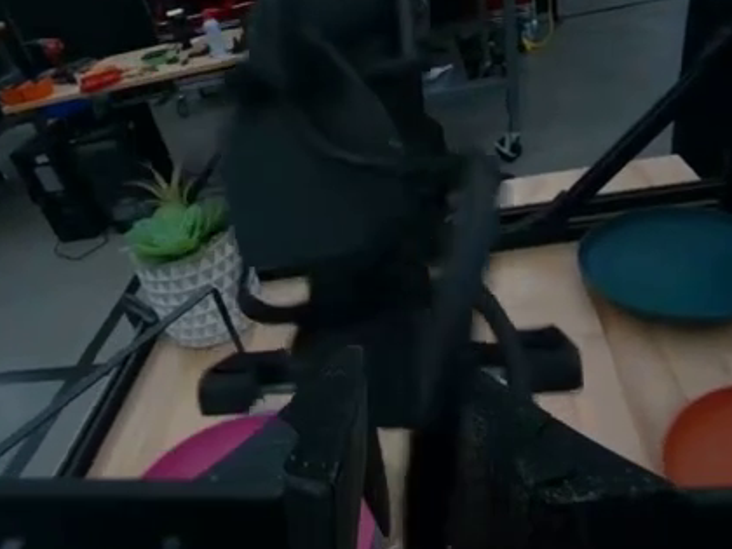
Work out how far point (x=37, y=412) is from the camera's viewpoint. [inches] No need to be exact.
81in.
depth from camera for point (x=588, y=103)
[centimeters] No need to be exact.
329cm.
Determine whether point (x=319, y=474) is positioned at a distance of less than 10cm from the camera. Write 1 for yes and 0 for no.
1
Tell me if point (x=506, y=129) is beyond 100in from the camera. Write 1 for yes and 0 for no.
1
